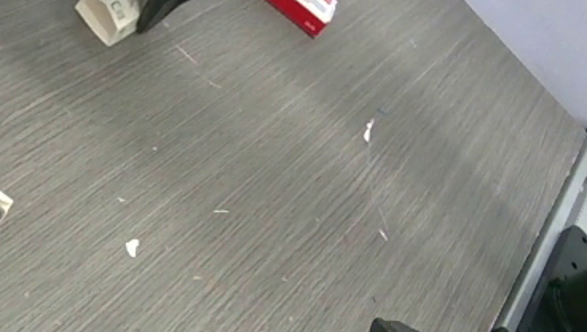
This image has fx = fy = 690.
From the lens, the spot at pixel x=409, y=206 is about 0.496 m away.
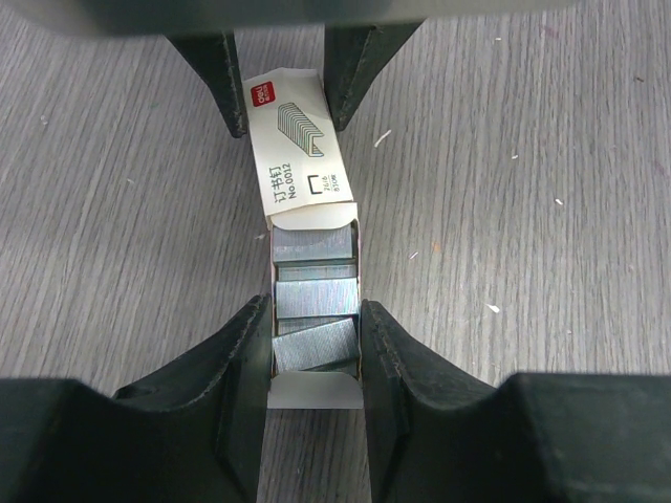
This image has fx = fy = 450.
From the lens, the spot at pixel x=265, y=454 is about 0.143 m away.
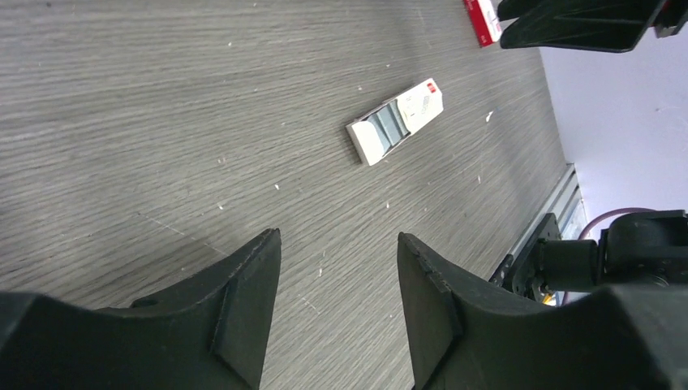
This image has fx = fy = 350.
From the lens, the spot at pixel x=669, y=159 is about 0.562 m away.
